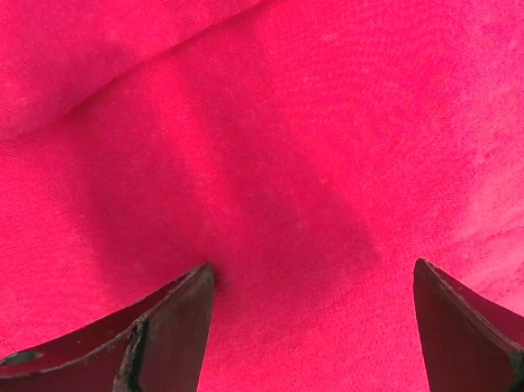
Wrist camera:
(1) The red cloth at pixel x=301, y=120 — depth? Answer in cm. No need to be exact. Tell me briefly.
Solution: 14 centimetres from the camera.
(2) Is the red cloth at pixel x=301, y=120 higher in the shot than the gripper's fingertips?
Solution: Yes.
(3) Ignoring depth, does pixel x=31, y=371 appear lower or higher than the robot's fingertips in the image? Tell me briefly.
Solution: In the image, pixel x=31, y=371 appears lower than the robot's fingertips.
